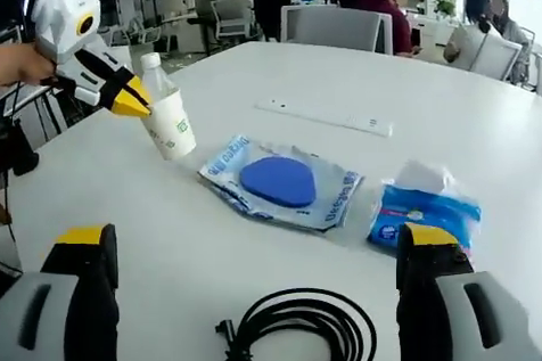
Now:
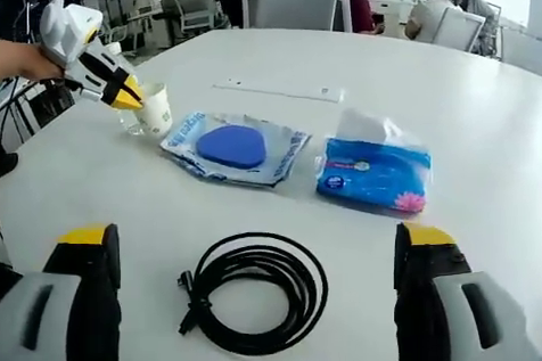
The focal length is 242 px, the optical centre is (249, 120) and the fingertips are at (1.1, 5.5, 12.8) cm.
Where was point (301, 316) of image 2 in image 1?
out of view
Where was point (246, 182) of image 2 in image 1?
[295, 225]
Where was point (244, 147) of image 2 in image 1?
[292, 183]
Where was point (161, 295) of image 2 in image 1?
[197, 340]
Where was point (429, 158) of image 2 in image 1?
[480, 211]
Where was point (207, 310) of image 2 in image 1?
out of view
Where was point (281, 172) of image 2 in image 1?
[334, 218]
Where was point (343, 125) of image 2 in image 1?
[403, 174]
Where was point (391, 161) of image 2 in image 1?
[443, 211]
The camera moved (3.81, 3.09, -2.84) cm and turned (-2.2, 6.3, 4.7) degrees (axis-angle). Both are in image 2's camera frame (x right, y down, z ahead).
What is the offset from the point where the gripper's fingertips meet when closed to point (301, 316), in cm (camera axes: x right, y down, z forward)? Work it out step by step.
Same point in image 1: out of view, so can't triangulate
Estimated depth ~ 15.4 cm
Right of the camera ~ 4.4 cm
Down from the camera ~ 16.9 cm
Offset = (right, down, depth) - fingertips = (4.4, 16.9, 15.4) - (1.1, 5.5, 12.8) = (3.3, 11.4, 2.6) cm
Is that point where the fingertips would close? no
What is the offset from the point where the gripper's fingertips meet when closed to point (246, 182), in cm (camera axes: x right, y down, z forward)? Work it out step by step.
Same point in image 1: (295, 225)
Lens distortion: too large to triangulate
Estimated depth ~ 30.1 cm
Right of the camera ~ -0.4 cm
Down from the camera ~ 7.9 cm
Offset = (right, down, depth) - fingertips = (-0.4, 7.9, 30.1) - (1.1, 5.5, 12.8) = (-1.5, 2.4, 17.3) cm
Is that point where the fingertips would close? no
